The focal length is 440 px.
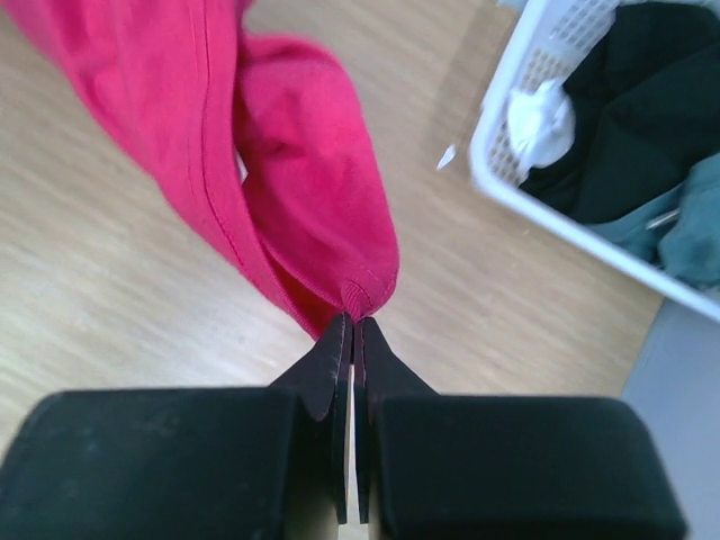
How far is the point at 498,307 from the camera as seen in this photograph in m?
0.460

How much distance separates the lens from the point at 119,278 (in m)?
0.398

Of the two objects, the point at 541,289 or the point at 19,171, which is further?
the point at 541,289

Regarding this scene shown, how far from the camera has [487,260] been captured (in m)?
0.461

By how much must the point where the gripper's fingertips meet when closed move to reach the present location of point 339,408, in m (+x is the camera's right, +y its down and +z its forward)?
(-0.001, 0.006, -0.073)

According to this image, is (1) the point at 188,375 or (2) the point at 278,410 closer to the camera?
(2) the point at 278,410

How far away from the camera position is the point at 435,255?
0.451 meters

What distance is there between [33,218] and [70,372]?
5.55 inches

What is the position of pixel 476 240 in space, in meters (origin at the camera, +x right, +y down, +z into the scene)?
(0.120, -0.031, 0.460)

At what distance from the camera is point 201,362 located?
40.6cm

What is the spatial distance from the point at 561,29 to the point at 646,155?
0.626 ft

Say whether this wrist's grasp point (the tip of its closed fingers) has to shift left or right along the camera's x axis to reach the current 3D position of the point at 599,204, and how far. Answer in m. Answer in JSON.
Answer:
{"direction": "right", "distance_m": 0.211}

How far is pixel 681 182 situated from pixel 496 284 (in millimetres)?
182

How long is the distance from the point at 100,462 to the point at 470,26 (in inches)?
21.22

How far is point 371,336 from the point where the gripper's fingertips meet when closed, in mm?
31

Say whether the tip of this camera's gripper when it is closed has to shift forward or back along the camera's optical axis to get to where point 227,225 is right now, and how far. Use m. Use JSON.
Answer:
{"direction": "forward", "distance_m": 0.029}

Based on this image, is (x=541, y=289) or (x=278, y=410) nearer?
(x=278, y=410)

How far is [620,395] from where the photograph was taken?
48.1 centimetres

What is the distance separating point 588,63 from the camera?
43.3 centimetres

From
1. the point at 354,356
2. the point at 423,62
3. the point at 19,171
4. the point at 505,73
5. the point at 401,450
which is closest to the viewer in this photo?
the point at 401,450

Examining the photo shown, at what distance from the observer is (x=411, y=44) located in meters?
0.460

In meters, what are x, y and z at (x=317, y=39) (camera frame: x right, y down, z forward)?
(-0.044, -0.232, 0.442)

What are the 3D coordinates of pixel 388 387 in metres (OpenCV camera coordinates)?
(0.005, 0.023, 0.084)

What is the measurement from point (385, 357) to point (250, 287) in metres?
0.334

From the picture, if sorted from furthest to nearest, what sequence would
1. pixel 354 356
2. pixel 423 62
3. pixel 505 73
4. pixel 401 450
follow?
pixel 423 62 → pixel 505 73 → pixel 354 356 → pixel 401 450

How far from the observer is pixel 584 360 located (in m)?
0.474

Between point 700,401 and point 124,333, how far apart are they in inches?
22.25
